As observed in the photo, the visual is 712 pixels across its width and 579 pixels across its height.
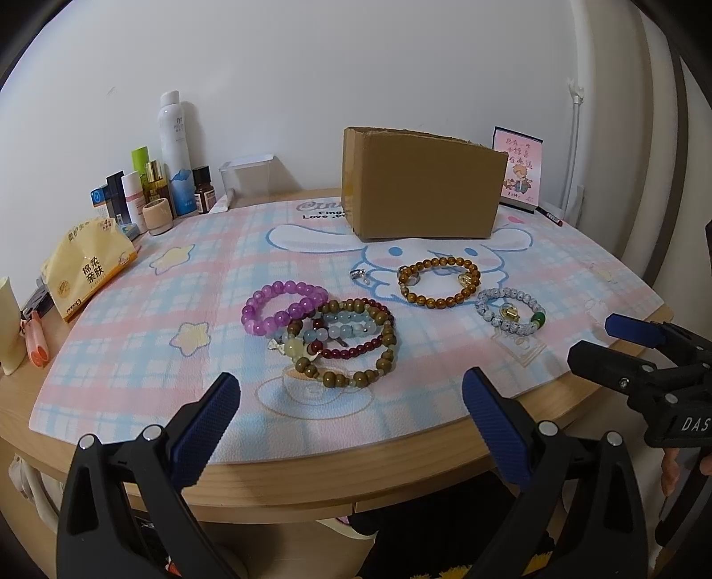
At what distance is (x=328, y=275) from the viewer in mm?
246

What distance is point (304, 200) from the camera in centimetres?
43.0

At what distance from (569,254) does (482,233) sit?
15.2 centimetres

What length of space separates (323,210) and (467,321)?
10.80 inches

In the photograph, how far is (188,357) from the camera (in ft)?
0.533

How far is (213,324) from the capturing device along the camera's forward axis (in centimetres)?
19.1

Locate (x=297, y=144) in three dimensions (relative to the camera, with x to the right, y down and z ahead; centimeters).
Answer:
(-10.4, -29.1, 45.0)

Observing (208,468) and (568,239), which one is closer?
(208,468)

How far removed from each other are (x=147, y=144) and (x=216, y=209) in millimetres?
222

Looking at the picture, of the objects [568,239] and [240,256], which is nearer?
[240,256]

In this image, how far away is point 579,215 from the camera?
1.668 feet

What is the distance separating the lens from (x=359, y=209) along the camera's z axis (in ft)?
0.887

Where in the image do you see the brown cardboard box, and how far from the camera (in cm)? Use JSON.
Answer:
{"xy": [423, 196], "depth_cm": 26.9}

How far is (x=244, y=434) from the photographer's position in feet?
0.406

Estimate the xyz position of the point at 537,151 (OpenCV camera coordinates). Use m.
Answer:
(0.367, -0.292, 0.391)

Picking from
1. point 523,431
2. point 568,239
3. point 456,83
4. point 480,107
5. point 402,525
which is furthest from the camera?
point 480,107

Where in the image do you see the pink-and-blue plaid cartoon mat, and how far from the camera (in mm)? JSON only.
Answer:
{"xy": [134, 356], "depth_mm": 156}

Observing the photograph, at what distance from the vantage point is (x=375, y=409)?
0.461 ft

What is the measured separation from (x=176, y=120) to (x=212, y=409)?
49.0 centimetres
